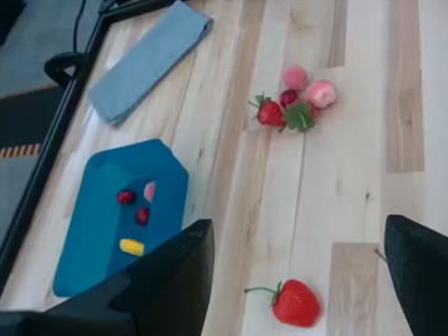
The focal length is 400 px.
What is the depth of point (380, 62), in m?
0.473
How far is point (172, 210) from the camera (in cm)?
47.5
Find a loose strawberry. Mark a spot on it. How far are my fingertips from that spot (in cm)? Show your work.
Where the fingertips would meet: at (297, 234), depth ~ 11.0 cm
Loose strawberry: at (294, 303), depth ~ 36.1 cm
Forward = object depth - fingertip depth = 36.1 - 11.0 = 25.1 cm
Right of the fingertips ~ 2.0 cm
Down from the fingertips ~ 10.7 cm
Total distance = sqrt(forward**2 + right**2 + down**2) = sqrt(25.1**2 + 2.0**2 + 10.7**2) = 27.4 cm
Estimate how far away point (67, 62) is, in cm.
73.2
